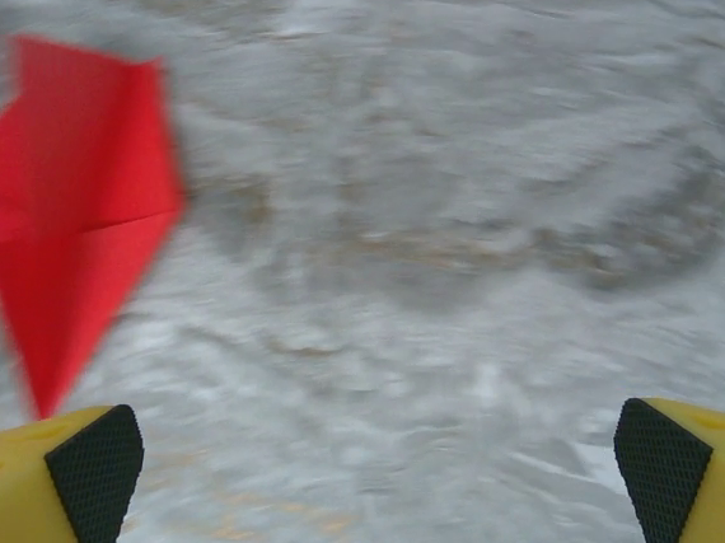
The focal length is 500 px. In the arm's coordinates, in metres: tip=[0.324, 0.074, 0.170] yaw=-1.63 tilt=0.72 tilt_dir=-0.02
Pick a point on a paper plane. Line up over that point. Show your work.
Paper plane: pixel (73, 183)
Going straight down, the gripper lands at: (389, 397)
Error right in the image ≈ -0.159 m
Error up in the image ≈ 0.107 m
Image right, in the arm's axes = (cos(yaw), sin(yaw)) = (cos(-1.63), sin(-1.63)) = (-0.059, -0.998)
Image up, in the arm's axes = (-sin(yaw), cos(yaw)) = (0.998, -0.059)
Move = error right × image right + error up × image up = -0.159 × (-0.059, -0.998) + 0.107 × (0.998, -0.059) = (0.116, 0.152) m
Target = tip + move = (0.324, 0.074) + (0.116, 0.152) = (0.440, 0.226) m
Distance to move = √(0.116² + 0.152²) = 0.191 m
Lined up already (within 0.02 m)? 0.191 ≥ 0.02, so no
